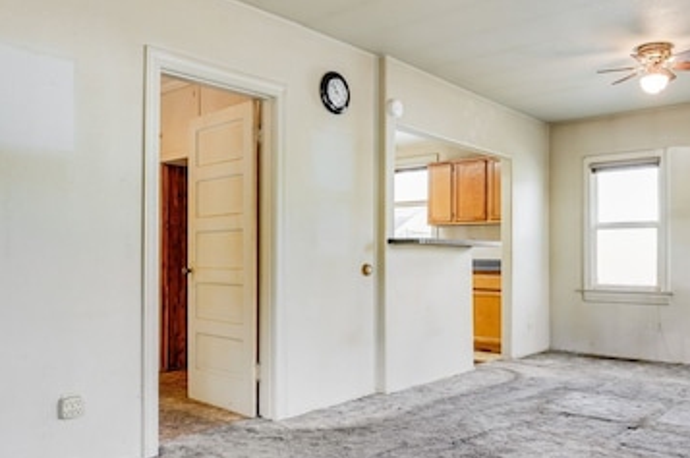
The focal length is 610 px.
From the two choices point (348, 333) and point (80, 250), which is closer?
point (80, 250)

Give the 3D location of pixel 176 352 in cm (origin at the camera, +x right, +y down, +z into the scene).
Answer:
(-157, 117, 581)

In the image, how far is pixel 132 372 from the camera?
3169 mm

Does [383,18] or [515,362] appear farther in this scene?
[515,362]

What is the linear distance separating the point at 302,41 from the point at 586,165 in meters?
3.81

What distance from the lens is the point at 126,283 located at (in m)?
3.17

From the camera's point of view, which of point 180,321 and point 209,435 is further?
point 180,321

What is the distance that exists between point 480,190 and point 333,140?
3.05 meters

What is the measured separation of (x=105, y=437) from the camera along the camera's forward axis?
3043 millimetres

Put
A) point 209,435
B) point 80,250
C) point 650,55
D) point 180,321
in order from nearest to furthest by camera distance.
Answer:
point 80,250 < point 209,435 < point 650,55 < point 180,321

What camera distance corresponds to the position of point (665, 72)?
4351 millimetres

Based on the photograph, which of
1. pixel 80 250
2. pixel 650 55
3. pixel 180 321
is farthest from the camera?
pixel 180 321

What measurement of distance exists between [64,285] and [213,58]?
5.04ft

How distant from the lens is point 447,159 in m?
7.43

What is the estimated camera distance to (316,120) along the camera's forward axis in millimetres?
4242

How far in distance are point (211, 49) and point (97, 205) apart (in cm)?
117

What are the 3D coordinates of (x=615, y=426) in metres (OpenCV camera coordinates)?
(1.69, 1.23, 3.64)

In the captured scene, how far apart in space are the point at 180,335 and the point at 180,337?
2 cm

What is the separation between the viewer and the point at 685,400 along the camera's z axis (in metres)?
4.26

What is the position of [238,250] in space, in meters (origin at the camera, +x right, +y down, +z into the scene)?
(-0.71, 0.15, 4.17)

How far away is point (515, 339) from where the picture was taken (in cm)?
617

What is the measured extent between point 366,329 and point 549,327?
10.3ft

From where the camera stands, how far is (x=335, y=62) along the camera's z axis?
4.42 meters
